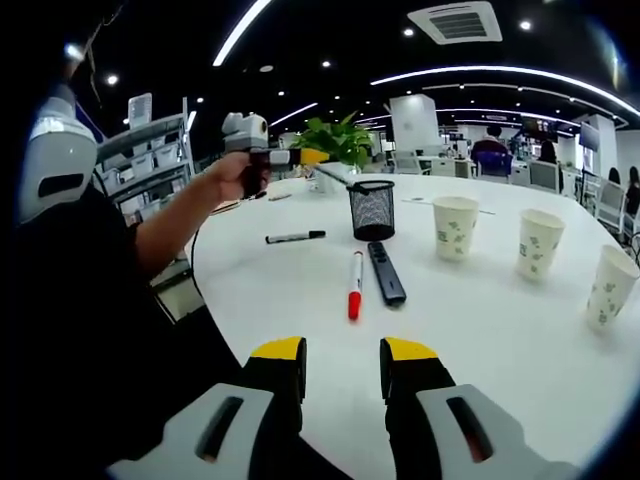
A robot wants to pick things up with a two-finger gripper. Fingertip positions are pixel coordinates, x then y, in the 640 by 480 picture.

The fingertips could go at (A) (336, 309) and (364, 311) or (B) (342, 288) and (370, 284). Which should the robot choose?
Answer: B

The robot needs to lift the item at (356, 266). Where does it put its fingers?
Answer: [[342, 284], [370, 283]]

